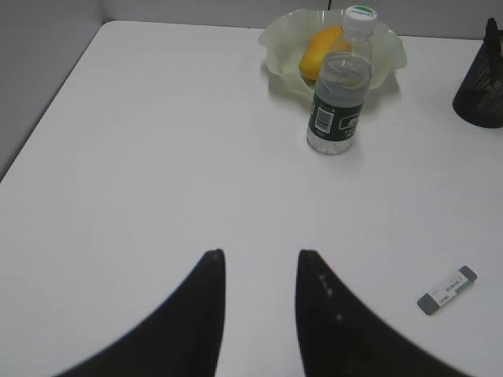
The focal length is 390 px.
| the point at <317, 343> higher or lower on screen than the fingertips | lower |
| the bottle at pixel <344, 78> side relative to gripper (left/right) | right |
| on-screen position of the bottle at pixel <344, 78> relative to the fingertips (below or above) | above |
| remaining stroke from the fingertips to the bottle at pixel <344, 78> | 32.0 cm |
